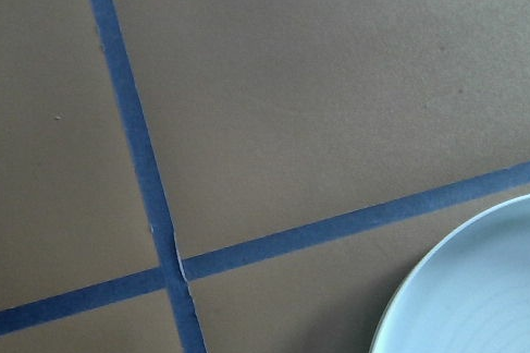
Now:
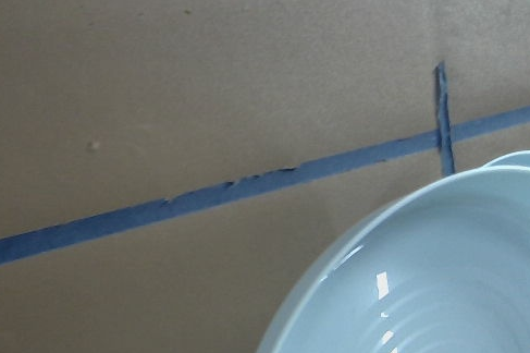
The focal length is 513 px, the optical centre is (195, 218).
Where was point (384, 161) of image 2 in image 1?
out of view
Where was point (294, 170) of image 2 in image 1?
out of view
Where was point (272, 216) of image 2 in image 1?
out of view
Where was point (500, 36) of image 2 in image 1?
out of view
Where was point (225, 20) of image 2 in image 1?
out of view
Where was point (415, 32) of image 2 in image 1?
out of view
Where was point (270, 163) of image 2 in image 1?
out of view
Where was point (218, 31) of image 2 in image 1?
out of view
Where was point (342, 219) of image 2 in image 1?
out of view
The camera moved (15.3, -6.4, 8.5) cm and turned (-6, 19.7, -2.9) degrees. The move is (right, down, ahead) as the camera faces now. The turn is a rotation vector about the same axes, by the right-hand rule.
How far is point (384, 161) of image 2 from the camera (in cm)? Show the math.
Same point in image 1: out of view, so can't triangulate
Estimated depth ≈ 27.3 cm
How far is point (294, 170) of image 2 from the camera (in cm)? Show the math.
Same point in image 1: out of view, so can't triangulate
Estimated depth ≈ 25.2 cm
